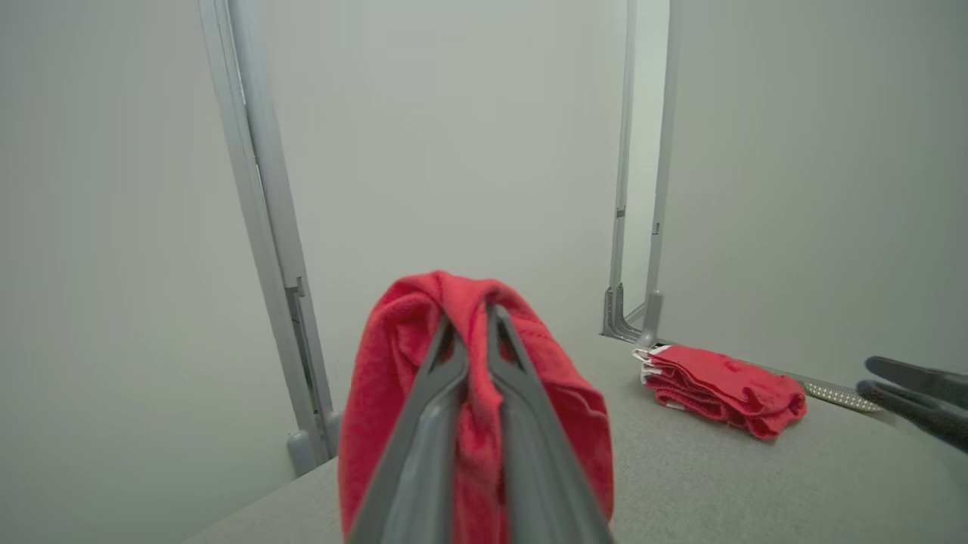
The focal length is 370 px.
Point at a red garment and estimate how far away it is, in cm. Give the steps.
Pixel: (747, 397)
Opposite edges: (653, 366), (802, 416)
Size in pixels = √((802 − 653)² + (416 − 366)²) = 157 px
Actual size ≈ 16.8 cm
Depth = focal length × actual size / size in pixels = 370 × 16.8 / 157 = 39.6 cm
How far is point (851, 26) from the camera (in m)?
0.684
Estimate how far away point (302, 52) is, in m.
0.518
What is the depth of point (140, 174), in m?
0.425
